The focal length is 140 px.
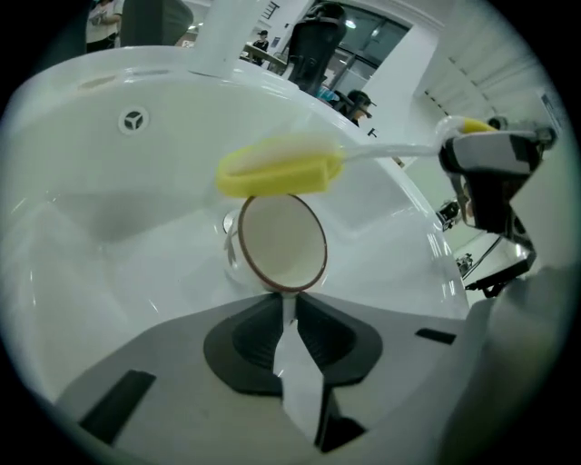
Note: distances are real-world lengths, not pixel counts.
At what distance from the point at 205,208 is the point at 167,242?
2.85 inches

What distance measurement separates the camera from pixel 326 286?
21.4 centimetres

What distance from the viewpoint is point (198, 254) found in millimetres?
152

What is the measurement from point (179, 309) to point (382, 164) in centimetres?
37.0

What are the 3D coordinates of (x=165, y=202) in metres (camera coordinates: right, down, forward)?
(-0.149, -0.032, 0.133)

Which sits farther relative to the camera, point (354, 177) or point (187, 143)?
point (354, 177)

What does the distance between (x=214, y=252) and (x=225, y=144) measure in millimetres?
147

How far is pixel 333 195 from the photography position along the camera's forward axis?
27.2 centimetres

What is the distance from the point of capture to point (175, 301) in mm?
110

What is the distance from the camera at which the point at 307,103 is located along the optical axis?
0.717 feet

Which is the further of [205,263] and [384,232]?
[384,232]

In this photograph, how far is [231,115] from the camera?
0.133 meters

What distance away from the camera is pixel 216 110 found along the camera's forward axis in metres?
0.114

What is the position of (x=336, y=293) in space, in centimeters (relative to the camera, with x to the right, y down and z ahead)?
(8.1, 10.9, 20.7)

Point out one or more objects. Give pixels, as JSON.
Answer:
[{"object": "cup", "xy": [283, 241]}]

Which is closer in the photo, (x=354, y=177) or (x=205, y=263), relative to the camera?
(x=205, y=263)

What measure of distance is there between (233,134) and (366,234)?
290mm

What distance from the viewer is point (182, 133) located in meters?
0.104
